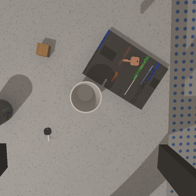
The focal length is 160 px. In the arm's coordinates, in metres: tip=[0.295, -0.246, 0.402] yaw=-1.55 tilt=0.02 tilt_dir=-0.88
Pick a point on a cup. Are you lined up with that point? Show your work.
Cup: at (85, 97)
Where the gripper would land: (81, 96)
Error right in the image ≈ 0.012 m
Error up in the image ≈ -0.004 m
Image right, in the arm's axes = (cos(yaw), sin(yaw)) = (cos(-1.55), sin(-1.55)) = (0.021, -1.000)
Image up, in the arm's axes = (-sin(yaw), cos(yaw)) = (1.000, 0.021)
Move = error right × image right + error up × image up = 0.012 × (0.021, -1.000) + (-0.004) × (1.000, 0.021) = (-0.004, -0.012) m
Target = tip + move = (0.295, -0.246) + (-0.004, -0.012) = (0.291, -0.258) m
Distance to move = √((-0.004)² + (-0.012)²) = 0.013 m
Lined up (within 0.02 m)? 0.013 < 0.02, so yes
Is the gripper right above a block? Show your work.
Block: at (43, 50)
Where the gripper would land: (81, 96)
Error right in the image ≈ -0.098 m
Error up in the image ≈ 0.119 m
Image right, in the arm's axes = (cos(yaw), sin(yaw)) = (cos(-1.55), sin(-1.55)) = (0.021, -1.000)
Image up, in the arm's axes = (-sin(yaw), cos(yaw)) = (1.000, 0.021)
Move = error right × image right + error up × image up = -0.098 × (0.021, -1.000) + 0.119 × (1.000, 0.021) = (0.117, 0.100) m
Target = tip + move = (0.295, -0.246) + (0.117, 0.100) = (0.412, -0.146) m
Distance to move = √(0.117² + 0.100²) = 0.154 m
Lined up (within 0.02 m)? 0.154 ≥ 0.02, so no
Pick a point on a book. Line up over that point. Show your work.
Book: at (122, 72)
Where the gripper would land: (81, 96)
Error right in the image ≈ 0.107 m
Error up in the image ≈ 0.065 m
Image right, in the arm's axes = (cos(yaw), sin(yaw)) = (cos(-1.55), sin(-1.55)) = (0.021, -1.000)
Image up, in the arm's axes = (-sin(yaw), cos(yaw)) = (1.000, 0.021)
Move = error right × image right + error up × image up = 0.107 × (0.021, -1.000) + 0.065 × (1.000, 0.021) = (0.067, -0.106) m
Target = tip + move = (0.295, -0.246) + (0.067, -0.106) = (0.362, -0.352) m
Distance to move = √(0.067² + (-0.106)²) = 0.125 m
Lined up already (within 0.02 m)? 0.125 ≥ 0.02, so no
